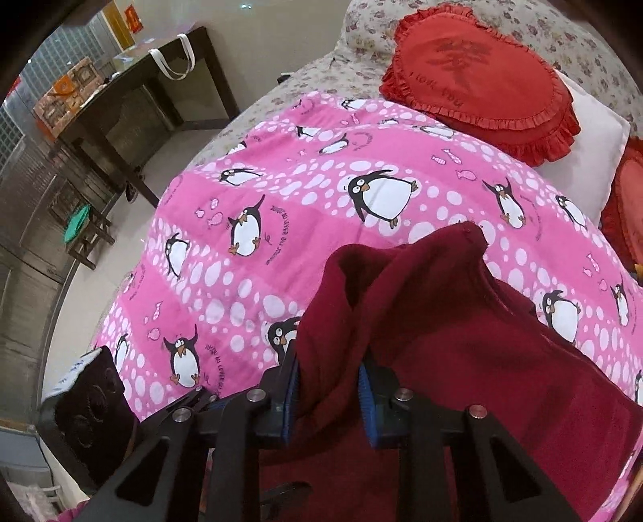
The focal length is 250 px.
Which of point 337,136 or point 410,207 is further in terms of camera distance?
point 337,136

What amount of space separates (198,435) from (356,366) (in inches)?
2.63

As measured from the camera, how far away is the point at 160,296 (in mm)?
237

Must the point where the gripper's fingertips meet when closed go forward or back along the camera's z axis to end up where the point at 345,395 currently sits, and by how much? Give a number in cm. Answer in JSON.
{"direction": "back", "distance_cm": 3.2}

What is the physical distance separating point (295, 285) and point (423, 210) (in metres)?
0.113

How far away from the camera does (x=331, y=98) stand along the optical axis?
378 millimetres

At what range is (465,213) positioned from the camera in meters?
0.165

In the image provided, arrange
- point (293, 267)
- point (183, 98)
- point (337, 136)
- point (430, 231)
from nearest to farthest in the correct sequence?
1. point (430, 231)
2. point (293, 267)
3. point (337, 136)
4. point (183, 98)

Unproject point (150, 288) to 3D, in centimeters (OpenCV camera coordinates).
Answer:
(-21.3, 0.4, 25.2)

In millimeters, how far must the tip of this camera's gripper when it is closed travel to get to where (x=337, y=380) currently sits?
32

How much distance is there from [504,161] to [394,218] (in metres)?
0.173

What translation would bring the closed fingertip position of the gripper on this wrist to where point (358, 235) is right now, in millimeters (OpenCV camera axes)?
(25, -73, 50)

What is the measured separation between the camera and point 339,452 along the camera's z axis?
117 millimetres

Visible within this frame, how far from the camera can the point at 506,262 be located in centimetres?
15.5

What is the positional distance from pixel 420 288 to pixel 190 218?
0.788ft

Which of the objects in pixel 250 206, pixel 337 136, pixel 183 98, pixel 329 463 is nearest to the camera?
pixel 329 463

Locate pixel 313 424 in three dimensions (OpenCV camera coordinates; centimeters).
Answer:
(-0.4, 6.1, 9.6)

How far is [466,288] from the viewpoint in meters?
0.130

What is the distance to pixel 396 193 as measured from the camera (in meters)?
0.178

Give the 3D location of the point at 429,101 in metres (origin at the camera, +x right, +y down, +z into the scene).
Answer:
(0.197, -0.343, 0.337)

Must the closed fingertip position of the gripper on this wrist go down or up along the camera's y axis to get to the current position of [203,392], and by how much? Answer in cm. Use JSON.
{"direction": "down", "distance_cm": 5.6}

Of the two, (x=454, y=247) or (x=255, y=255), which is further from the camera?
(x=255, y=255)

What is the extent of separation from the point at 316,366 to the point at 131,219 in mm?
1682

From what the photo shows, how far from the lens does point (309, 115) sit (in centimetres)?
34.8

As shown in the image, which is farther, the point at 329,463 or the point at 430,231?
the point at 430,231

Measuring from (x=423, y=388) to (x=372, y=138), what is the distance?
232 mm

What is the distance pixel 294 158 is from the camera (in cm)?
28.9
